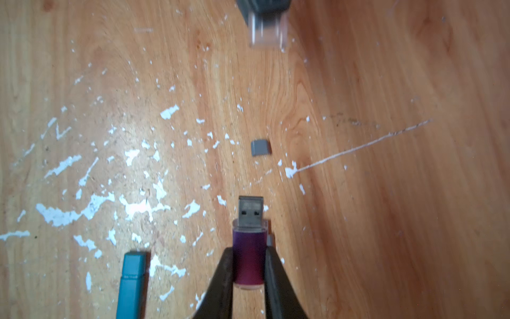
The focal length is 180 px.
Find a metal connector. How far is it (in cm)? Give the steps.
Pixel: (250, 203)
Edges: (239, 213), (262, 214)
Size in the image = √((262 − 239)² + (214 − 213)²) = 23 px
Physical size ≈ 1.2 cm
Distance from the camera = focal length × physical size / size in the image = 180 × 1.2 / 23 = 9.4 cm
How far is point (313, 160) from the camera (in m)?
0.196
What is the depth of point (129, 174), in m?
0.182
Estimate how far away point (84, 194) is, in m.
0.178
